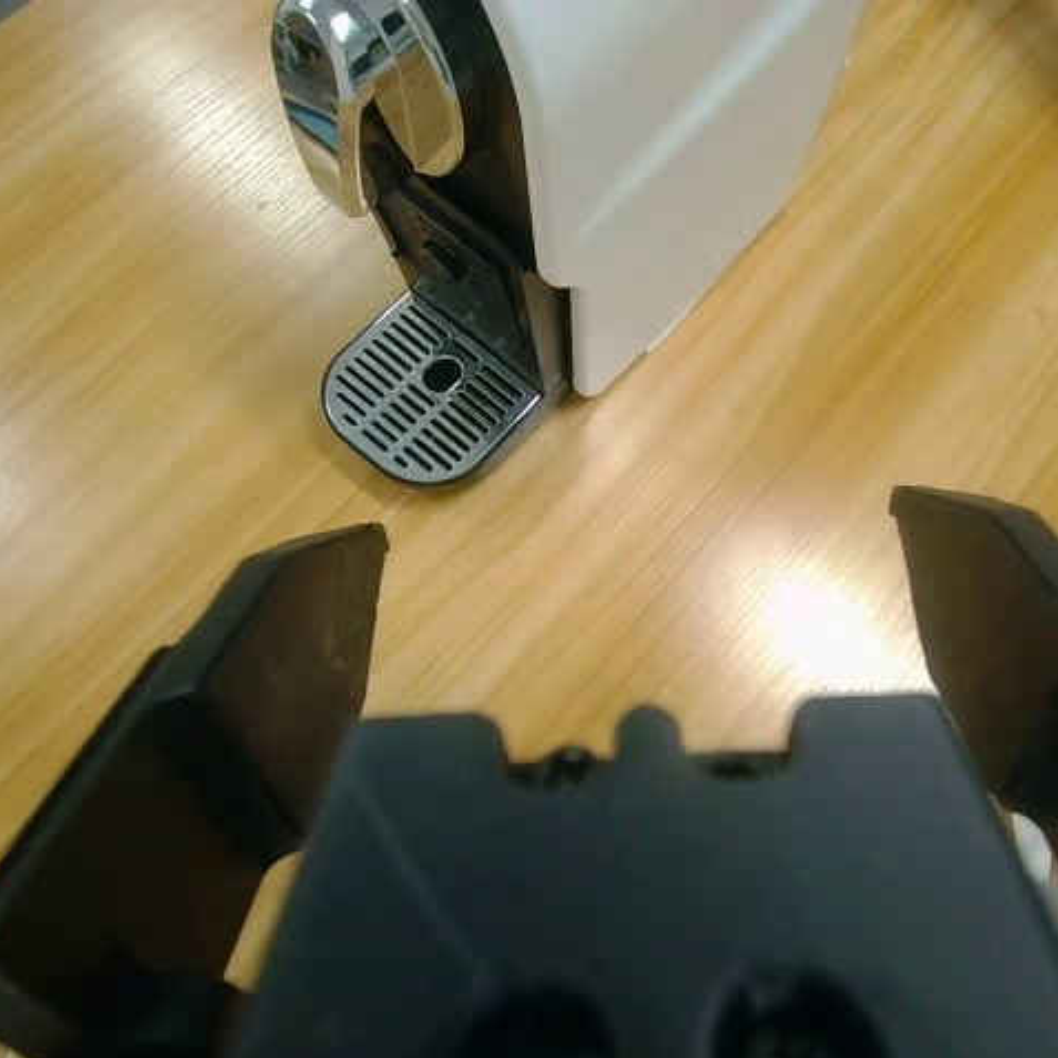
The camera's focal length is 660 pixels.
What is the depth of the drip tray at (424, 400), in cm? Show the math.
Real size ≈ 8.4 cm
Edge pixels: (354, 340), (488, 456)
Size in the image = √((488 − 354)² + (456 − 340)²) = 177 px
Depth = focal length × real size / size in the image = 660 × 8.4 / 177 = 31.3 cm
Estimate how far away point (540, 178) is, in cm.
18.0
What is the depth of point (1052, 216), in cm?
39.2
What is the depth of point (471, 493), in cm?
32.3
